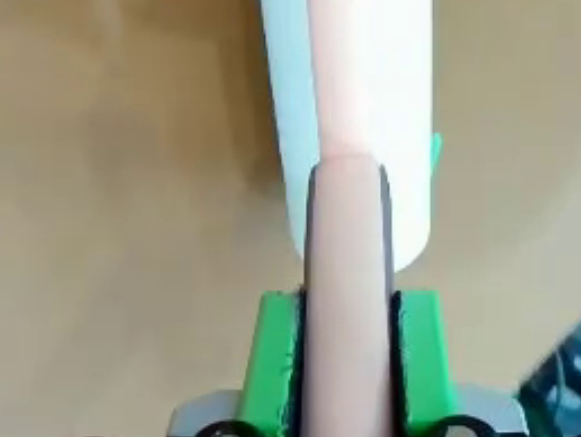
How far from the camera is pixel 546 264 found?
42.4 cm

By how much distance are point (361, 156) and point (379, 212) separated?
1.6 cm

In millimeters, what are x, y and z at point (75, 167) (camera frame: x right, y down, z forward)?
(-57, -13, 211)

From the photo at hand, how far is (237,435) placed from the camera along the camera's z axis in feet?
0.365

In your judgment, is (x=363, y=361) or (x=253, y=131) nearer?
(x=363, y=361)

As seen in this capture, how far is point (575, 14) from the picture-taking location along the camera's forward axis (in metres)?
0.335

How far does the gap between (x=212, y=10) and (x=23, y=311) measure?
0.099 metres

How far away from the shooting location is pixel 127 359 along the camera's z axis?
256mm

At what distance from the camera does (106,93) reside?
0.679 ft

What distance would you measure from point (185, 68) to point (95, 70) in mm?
28

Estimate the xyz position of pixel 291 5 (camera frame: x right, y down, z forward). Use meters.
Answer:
(0.000, -0.049, 0.186)

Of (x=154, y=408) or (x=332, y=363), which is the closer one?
(x=332, y=363)

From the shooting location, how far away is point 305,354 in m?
0.135

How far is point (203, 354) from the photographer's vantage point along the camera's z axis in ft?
0.914

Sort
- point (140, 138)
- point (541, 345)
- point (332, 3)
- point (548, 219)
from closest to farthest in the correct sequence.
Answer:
point (332, 3) < point (140, 138) < point (548, 219) < point (541, 345)

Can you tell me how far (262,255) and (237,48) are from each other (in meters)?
0.077

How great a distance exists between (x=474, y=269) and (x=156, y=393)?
0.170 m

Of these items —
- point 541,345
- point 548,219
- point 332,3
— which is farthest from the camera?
point 541,345

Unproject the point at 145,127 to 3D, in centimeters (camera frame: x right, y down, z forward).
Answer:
(-4.0, -2.4, 21.9)

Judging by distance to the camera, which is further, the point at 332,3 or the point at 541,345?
the point at 541,345

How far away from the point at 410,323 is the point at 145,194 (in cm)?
11.4

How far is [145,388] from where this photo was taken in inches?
10.53

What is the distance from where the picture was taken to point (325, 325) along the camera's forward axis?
13.7 centimetres
